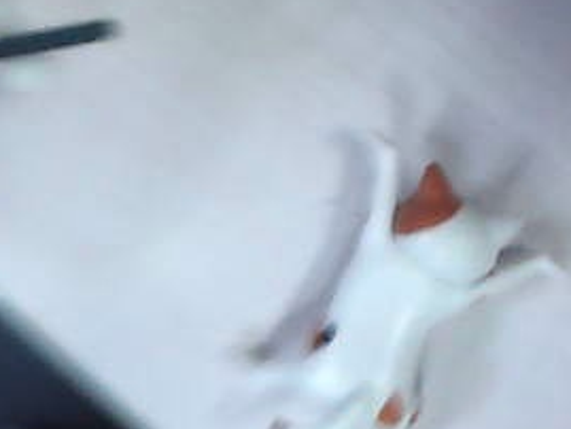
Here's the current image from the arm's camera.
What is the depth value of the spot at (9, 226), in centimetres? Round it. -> Roughly 20 cm.
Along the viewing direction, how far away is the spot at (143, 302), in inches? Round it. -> It's about 8 in away.
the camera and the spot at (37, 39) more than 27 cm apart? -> nope
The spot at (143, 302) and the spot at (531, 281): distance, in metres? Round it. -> The distance is about 0.08 m.
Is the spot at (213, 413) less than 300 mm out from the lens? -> yep
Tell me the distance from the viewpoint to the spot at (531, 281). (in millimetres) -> 179 mm from the camera.
